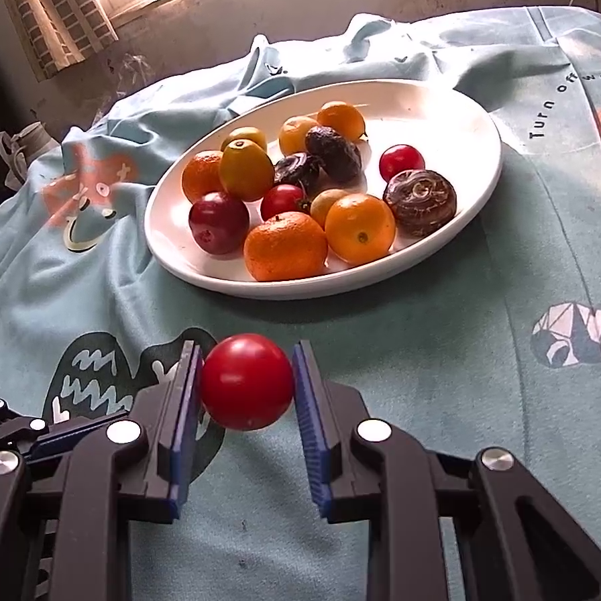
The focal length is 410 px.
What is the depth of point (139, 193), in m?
0.352
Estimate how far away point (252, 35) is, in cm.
104.9
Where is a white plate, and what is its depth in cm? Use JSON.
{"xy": [458, 143], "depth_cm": 26.3}
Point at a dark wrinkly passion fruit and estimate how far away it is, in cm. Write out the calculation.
Pixel: (339, 157)
Opposite edges: (313, 127), (356, 178)
Span in the image = √((356 − 313)² + (178 − 127)²) = 67 px
True span ≈ 4.5 cm
Depth = focal length × true span / span in the image = 410 × 4.5 / 67 = 27.5 cm
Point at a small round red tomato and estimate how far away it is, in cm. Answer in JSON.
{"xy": [246, 379], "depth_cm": 11.4}
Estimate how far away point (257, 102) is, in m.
0.428
